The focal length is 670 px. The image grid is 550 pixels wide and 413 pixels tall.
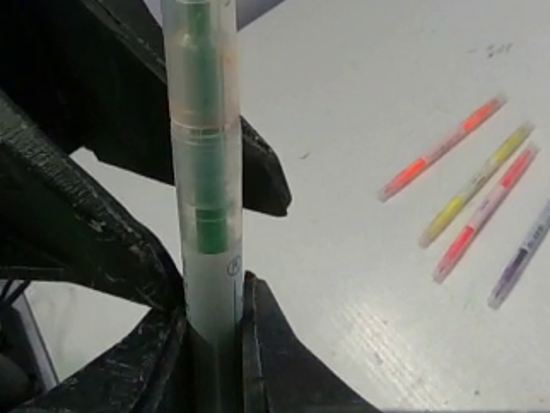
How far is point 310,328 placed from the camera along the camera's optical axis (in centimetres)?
55.9

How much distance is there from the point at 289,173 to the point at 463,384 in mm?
261

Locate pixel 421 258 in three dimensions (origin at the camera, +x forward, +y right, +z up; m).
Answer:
(0.565, 0.121, -0.043)

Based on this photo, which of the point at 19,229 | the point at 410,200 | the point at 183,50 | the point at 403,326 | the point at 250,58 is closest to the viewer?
the point at 183,50

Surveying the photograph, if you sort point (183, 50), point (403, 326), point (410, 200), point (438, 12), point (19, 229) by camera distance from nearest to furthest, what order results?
point (183, 50)
point (19, 229)
point (403, 326)
point (410, 200)
point (438, 12)

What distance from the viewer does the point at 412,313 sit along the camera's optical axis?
1.772ft

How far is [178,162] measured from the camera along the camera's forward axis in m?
0.096

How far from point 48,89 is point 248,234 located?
18.56 inches

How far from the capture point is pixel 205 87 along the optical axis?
8.8 centimetres

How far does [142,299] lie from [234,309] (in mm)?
19

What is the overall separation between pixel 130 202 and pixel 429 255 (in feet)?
1.026

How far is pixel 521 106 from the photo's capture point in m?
0.624

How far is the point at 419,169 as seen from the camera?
615 mm

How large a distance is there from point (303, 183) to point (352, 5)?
0.250 meters

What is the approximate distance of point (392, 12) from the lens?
0.744 metres

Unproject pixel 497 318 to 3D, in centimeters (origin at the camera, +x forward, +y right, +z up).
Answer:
(51.9, 17.0, -8.5)

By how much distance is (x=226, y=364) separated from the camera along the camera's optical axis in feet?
0.382

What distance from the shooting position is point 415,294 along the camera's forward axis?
1.803ft

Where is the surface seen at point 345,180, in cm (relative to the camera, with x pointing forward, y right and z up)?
(63.3, 6.6, 2.5)

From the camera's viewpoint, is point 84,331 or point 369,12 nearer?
point 84,331

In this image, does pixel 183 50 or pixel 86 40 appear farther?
pixel 86 40

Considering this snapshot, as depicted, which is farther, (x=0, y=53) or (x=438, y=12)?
(x=438, y=12)

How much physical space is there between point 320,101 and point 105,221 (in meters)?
0.602
